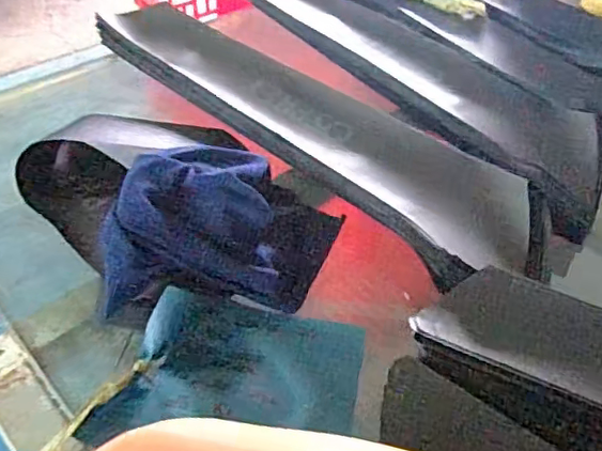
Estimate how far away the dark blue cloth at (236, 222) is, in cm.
51.9
